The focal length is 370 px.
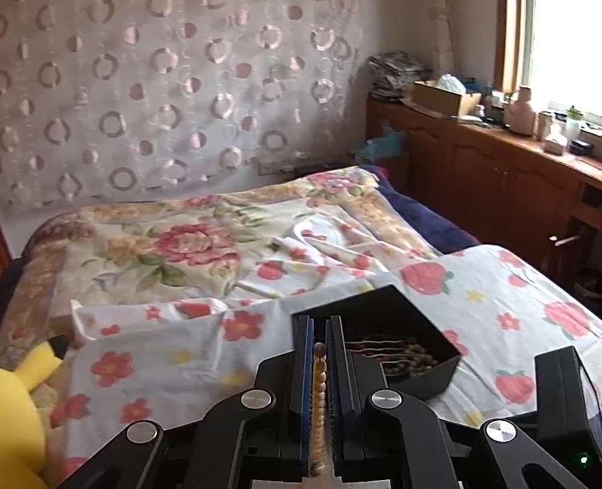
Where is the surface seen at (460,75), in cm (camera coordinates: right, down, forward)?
(98.8, -105.5, 196.1)

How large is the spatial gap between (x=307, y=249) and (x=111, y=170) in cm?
140.5

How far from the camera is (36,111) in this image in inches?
59.22

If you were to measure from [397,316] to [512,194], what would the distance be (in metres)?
1.352

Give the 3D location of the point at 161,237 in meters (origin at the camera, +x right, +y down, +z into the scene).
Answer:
(-0.463, -0.021, 1.158)

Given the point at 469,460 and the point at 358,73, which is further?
the point at 358,73

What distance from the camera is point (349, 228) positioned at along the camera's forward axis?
1192 mm

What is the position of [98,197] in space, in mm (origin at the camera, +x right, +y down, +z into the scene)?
(-1171, -262, 1881)

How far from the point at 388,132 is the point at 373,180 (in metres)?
0.775

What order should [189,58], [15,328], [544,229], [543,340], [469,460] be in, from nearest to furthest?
1. [469,460]
2. [543,340]
3. [15,328]
4. [544,229]
5. [189,58]

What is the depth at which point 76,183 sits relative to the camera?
5.863 feet

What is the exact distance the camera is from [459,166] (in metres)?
1.703

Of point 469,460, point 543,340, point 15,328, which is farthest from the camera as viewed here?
point 15,328

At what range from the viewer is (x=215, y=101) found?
1923 millimetres

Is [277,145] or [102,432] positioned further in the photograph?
[277,145]

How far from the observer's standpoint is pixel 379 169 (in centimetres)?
163.4

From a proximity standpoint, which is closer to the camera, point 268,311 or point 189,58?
point 268,311

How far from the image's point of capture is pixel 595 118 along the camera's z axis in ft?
4.353

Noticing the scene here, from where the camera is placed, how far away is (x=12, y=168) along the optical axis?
156.4cm

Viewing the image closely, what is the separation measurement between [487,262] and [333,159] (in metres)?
1.874

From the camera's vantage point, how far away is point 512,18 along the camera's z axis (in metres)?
1.523

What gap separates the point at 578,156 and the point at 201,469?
5.860 feet

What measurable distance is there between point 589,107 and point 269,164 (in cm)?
190.2
